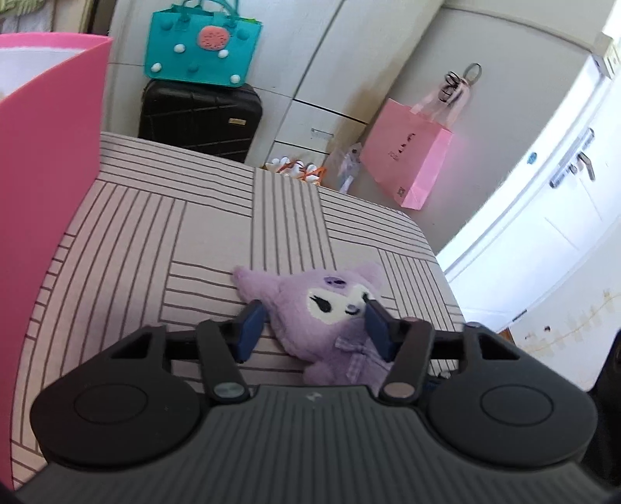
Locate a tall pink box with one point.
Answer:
(46, 155)

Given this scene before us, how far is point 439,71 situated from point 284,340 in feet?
3.329

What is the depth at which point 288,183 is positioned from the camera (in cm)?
29.2

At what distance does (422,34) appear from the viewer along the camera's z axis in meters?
0.846

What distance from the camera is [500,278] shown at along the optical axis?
2.941ft

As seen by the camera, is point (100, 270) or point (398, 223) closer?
point (100, 270)

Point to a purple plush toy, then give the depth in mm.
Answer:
[295, 306], 160 mm

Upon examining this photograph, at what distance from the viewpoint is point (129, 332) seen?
127 millimetres

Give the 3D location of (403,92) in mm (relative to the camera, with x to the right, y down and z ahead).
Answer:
(347, -562, 972)

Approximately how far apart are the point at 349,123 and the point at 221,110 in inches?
22.64

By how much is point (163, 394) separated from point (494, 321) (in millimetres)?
1545

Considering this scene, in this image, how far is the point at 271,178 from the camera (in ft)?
0.926

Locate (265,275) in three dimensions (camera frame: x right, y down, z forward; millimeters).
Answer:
(-30, 23, 181)

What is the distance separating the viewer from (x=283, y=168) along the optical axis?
1.149 m

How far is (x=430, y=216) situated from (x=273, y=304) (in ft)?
2.376

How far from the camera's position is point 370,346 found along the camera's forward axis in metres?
0.147

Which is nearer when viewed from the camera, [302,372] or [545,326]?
[302,372]

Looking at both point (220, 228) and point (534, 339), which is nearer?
point (220, 228)

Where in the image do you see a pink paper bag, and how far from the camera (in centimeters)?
(407, 155), 79.7 centimeters

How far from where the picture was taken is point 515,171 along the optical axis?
557mm
